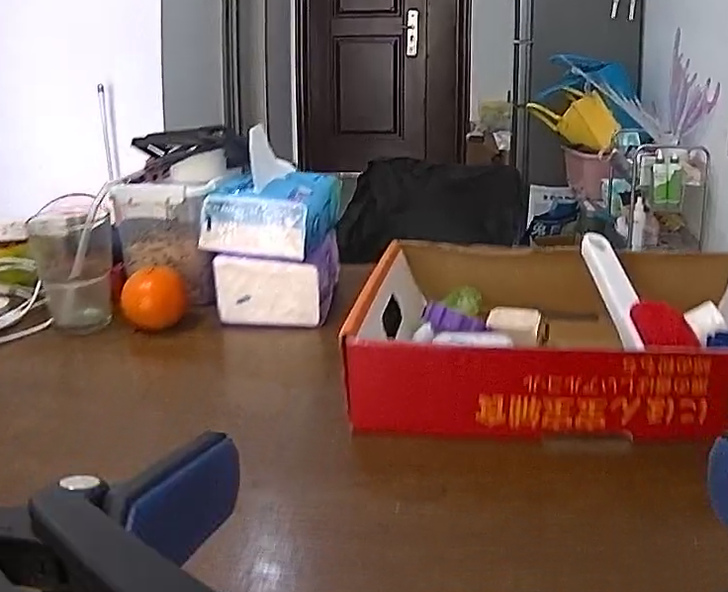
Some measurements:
is the red cardboard box located at column 585, row 392 behind the desk located at column 283, row 387 depth-wise
Options: No | Yes
No
How far is pixel column 86, row 302 from me, looking through this camera?
Options: 178.4cm | 67.7cm | 109.9cm
67.7cm
Camera distance of pixel column 674, row 49?
Options: 245.2cm | 353.5cm
245.2cm
how far is the desk located at column 283, row 387 from the red cardboard box located at column 585, row 392 in real life
Options: 13.8cm | 23.3cm
23.3cm
how far away is pixel column 72, row 391 from the camera in this shot
Options: 56.9cm | 82.9cm | 120.7cm
56.9cm
